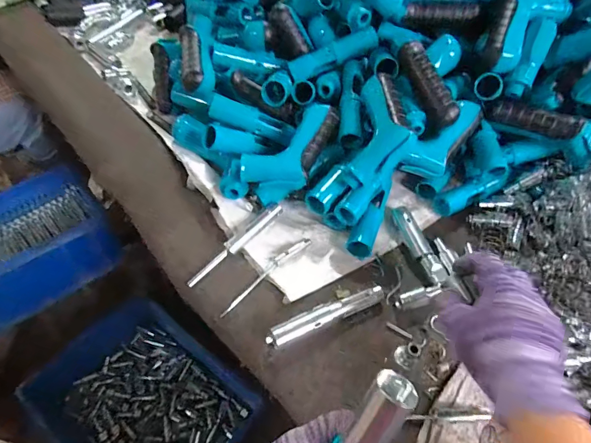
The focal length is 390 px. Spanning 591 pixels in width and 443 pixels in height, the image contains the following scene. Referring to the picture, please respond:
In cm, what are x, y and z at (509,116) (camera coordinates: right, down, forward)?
(26.3, -12.9, 47.4)

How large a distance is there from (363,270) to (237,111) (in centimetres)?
24.9

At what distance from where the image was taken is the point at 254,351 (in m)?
0.391

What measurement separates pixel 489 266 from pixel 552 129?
24.6 cm

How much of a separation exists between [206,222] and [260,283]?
0.106 m

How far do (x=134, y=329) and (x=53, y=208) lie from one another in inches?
13.36

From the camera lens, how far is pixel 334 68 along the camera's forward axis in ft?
1.717

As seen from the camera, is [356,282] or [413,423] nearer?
[413,423]

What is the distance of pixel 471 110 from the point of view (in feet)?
1.549

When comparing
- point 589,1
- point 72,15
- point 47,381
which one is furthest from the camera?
point 47,381

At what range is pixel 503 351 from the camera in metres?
0.281

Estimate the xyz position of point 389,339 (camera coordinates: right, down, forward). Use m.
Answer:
(0.095, 0.120, 0.394)

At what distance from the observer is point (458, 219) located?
49.5 cm

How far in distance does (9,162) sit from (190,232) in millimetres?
1163

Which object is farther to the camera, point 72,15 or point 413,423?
point 72,15

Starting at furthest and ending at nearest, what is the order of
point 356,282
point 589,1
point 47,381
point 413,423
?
point 47,381 → point 589,1 → point 356,282 → point 413,423

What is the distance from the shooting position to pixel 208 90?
1.663ft

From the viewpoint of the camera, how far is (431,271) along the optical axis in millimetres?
428

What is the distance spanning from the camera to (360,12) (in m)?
0.492

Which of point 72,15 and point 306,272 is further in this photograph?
point 72,15

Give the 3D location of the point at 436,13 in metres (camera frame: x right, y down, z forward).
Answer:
(0.183, -0.271, 0.504)

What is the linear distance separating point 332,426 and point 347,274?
0.677ft

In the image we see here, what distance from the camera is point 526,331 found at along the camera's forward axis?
11.08 inches
